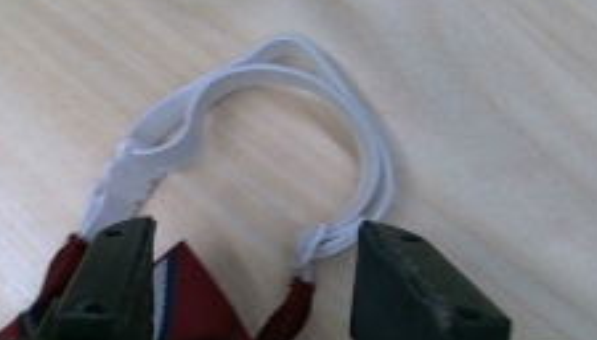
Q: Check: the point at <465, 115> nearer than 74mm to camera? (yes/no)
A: No.
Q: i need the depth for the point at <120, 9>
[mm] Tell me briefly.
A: Depth: 151mm.
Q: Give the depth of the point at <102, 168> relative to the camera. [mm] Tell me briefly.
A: About 144mm from the camera.
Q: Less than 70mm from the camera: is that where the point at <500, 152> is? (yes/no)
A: No.
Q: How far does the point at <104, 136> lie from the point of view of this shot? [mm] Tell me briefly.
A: It's 146mm away.
